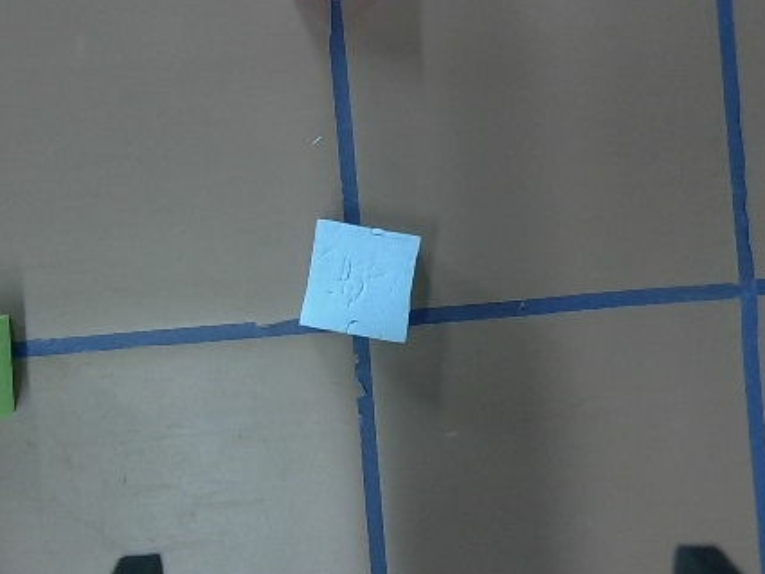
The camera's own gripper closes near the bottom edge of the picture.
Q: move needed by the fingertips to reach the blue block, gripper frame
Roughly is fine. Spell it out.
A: One centimetre to the left, two centimetres up, thirty centimetres forward.
